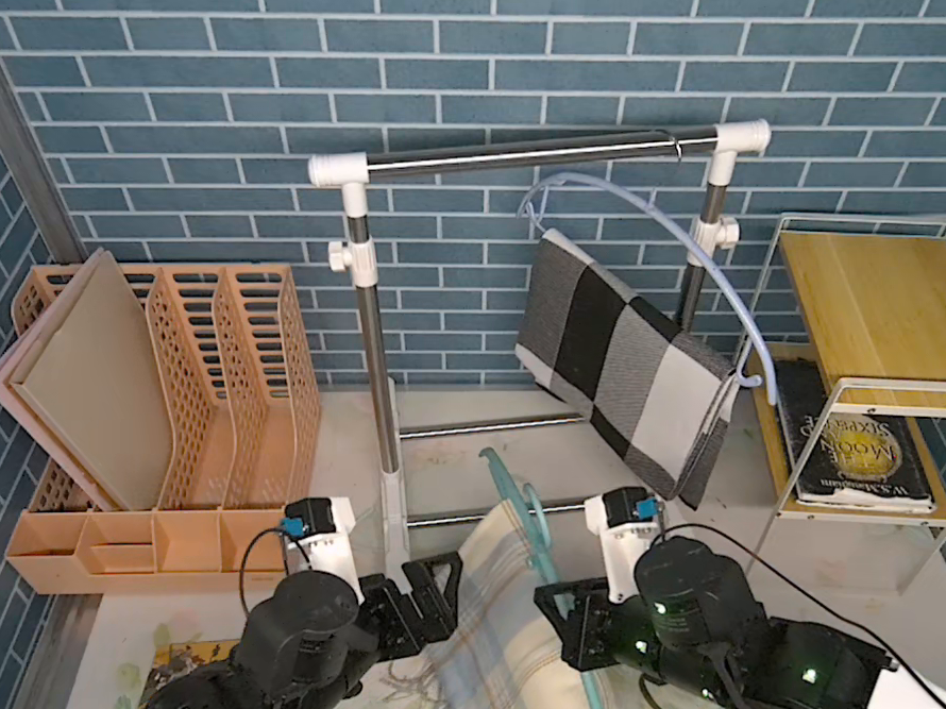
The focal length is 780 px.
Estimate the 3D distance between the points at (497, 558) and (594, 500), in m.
0.220
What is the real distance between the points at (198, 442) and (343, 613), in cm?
69.8
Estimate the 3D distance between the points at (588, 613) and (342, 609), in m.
0.201
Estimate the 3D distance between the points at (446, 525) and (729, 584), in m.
0.572
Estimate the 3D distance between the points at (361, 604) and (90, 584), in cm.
53.5
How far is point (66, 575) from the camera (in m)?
0.960
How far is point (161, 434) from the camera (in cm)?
104.6
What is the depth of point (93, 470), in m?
0.922
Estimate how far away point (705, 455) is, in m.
0.919
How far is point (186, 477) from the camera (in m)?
1.081
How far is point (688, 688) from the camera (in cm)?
57.4
